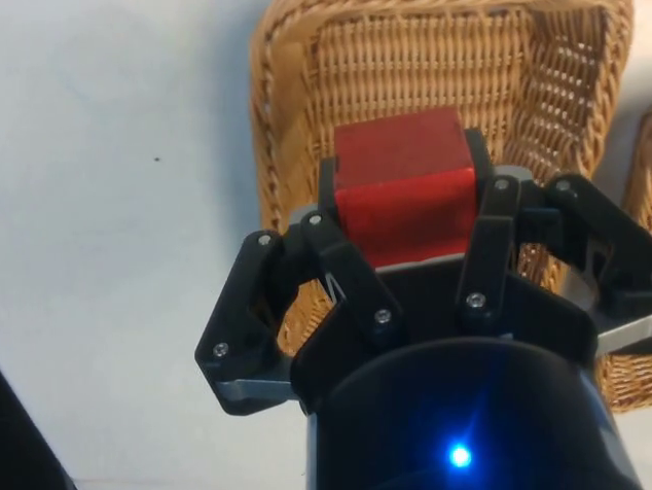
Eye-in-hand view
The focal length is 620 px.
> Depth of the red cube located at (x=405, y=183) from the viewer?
18.4 centimeters
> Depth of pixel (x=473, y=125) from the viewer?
40.6 centimeters
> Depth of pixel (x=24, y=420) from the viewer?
55.6 centimeters
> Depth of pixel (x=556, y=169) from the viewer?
38.4 centimeters
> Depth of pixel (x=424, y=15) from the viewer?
35.7 centimeters
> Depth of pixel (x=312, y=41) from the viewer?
35.6 centimeters
